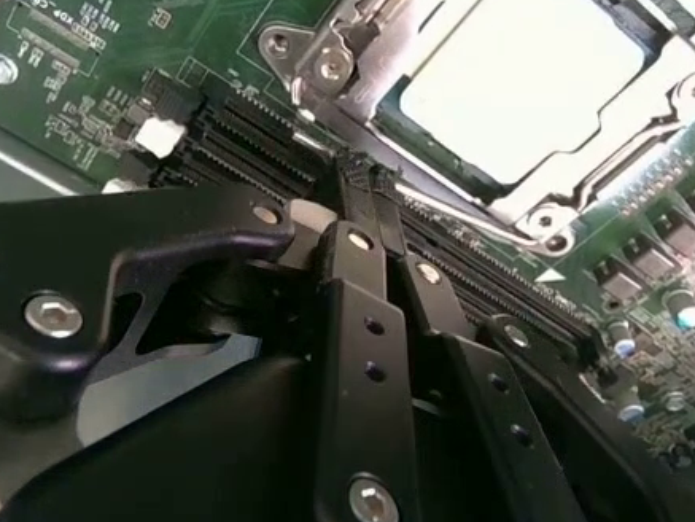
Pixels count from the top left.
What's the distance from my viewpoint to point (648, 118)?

15.3 cm

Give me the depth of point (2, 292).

6.7 cm

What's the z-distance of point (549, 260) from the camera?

18.4 cm

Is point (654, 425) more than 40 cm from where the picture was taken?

no

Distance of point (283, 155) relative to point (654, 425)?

16.6 cm

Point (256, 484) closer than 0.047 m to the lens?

no

